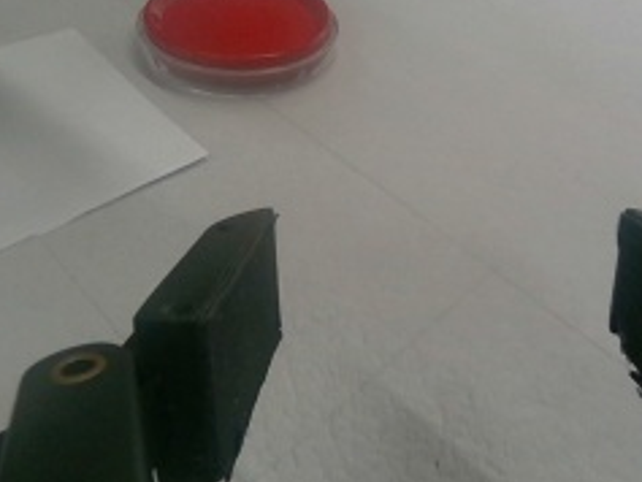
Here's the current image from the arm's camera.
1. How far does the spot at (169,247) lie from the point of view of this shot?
Depth: 7.0 in.
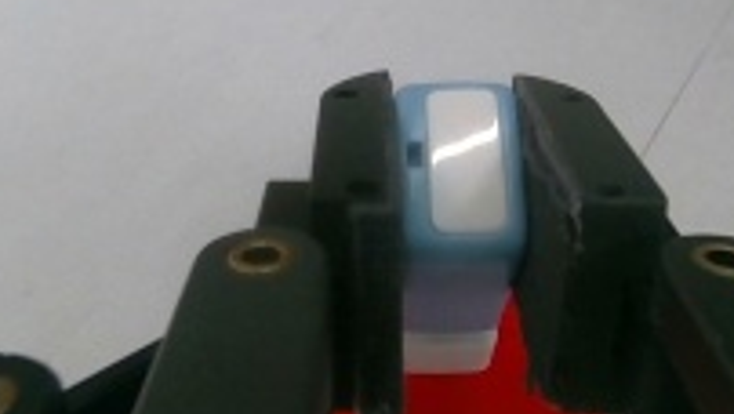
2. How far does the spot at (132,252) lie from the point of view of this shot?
Depth: 6.9 in.
